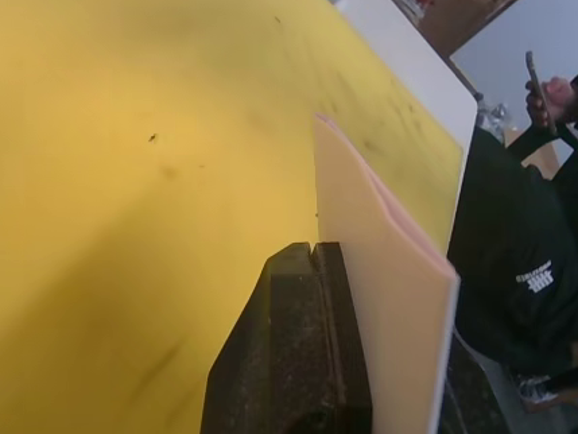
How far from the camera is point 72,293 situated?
0.134 meters

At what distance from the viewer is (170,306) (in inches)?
6.01

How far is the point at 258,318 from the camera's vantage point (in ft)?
0.230

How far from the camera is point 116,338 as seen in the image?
0.136 m

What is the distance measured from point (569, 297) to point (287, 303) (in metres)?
1.067

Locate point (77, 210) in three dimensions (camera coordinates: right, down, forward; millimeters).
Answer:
(-59, -2, 148)

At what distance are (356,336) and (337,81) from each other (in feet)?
0.902

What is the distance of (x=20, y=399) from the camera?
11.3 cm

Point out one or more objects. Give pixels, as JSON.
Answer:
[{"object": "box", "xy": [391, 341]}]

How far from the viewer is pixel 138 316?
0.144 meters

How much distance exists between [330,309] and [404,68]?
1.475 ft

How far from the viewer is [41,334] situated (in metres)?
0.124

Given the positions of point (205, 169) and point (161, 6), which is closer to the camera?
point (205, 169)

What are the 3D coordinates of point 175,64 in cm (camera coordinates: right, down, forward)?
(-4.6, -6.2, 21.6)

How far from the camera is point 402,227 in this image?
0.061 meters

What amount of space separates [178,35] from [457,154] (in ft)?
0.835

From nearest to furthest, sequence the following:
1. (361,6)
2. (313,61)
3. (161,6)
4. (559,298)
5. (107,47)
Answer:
1. (107,47)
2. (161,6)
3. (313,61)
4. (361,6)
5. (559,298)

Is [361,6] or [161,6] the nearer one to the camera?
[161,6]
